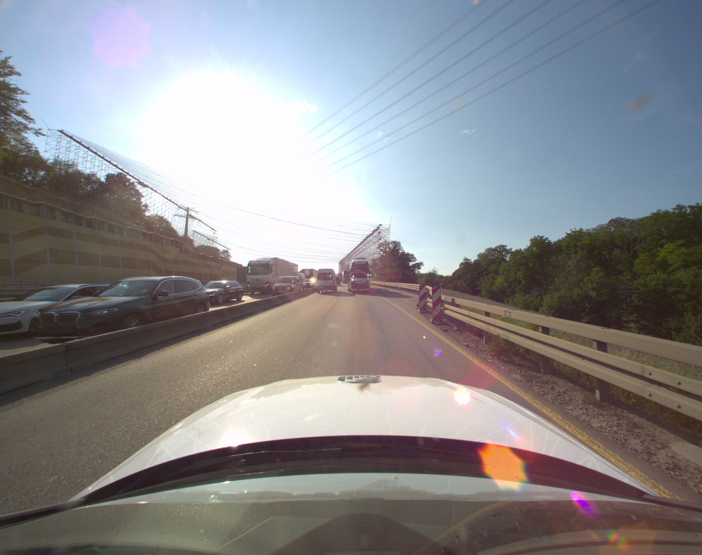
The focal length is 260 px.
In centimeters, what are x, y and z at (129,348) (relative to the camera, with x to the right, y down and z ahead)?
(-479, 152, 555)

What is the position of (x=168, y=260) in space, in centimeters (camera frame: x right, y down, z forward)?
(-5549, -447, 7778)

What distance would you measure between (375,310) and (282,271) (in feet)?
72.8

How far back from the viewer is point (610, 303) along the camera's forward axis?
1736 inches

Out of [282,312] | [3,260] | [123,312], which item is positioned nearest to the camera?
[123,312]

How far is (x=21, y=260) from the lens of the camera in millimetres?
40399

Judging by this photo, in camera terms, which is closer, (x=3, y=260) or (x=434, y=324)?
(x=434, y=324)

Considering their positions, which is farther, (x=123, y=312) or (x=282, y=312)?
(x=282, y=312)

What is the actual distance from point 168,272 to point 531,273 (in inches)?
3959

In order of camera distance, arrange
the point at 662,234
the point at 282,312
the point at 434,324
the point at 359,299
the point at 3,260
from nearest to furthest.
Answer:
1. the point at 434,324
2. the point at 282,312
3. the point at 359,299
4. the point at 3,260
5. the point at 662,234

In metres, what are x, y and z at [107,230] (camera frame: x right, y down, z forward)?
(-54.95, -9.95, 58.18)

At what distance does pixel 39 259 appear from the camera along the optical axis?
42.8m

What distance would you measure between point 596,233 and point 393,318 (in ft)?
244

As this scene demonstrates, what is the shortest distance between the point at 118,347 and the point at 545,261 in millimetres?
85810

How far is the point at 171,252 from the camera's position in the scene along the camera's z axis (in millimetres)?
79641

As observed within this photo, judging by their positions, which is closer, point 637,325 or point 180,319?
point 180,319

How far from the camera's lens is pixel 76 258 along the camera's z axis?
1946 inches

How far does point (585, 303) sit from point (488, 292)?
28.8 m

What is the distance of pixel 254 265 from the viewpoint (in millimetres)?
27315

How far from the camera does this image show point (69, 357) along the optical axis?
452 cm

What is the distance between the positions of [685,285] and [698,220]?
6121 cm

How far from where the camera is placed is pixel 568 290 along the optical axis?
51.5 m

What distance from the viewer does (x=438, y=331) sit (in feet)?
24.3
